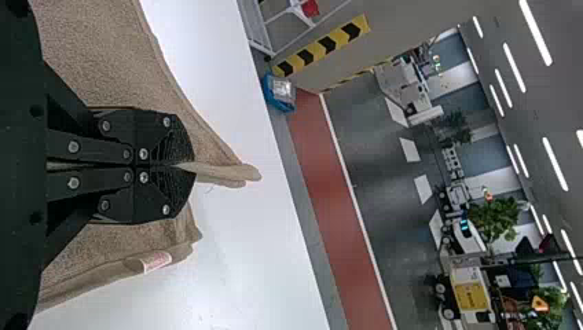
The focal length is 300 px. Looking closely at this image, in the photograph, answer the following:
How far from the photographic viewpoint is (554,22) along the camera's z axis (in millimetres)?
4217

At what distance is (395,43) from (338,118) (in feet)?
4.302

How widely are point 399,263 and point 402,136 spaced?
3.697 metres

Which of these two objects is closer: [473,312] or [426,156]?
[473,312]

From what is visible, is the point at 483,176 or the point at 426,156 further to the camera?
the point at 483,176

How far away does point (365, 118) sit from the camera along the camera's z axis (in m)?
4.573

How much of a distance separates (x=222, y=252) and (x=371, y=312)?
269.6cm

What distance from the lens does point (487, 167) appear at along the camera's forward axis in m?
11.578

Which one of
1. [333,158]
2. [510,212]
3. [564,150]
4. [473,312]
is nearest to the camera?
[333,158]

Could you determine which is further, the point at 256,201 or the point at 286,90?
the point at 286,90

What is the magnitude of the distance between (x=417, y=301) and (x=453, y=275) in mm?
1138

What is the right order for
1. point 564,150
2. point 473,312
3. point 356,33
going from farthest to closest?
point 564,150, point 473,312, point 356,33

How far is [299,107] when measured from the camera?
272.8 cm

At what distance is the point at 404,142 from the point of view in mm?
6688

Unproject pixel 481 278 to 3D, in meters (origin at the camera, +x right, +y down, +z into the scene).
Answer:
(2.691, 1.661, 4.282)

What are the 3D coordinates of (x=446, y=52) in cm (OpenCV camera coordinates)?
(575.9, -425.1, 1136.7)

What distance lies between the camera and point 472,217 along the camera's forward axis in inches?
305.72

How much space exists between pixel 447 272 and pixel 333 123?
4215 millimetres

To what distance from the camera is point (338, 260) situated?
245.6 centimetres

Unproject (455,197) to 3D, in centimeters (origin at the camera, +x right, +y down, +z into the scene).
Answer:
(452.3, 95.1, 840.6)

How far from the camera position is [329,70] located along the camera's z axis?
99.79 inches

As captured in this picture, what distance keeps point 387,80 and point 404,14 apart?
4.757 m

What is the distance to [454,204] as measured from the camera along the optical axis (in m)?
8.267
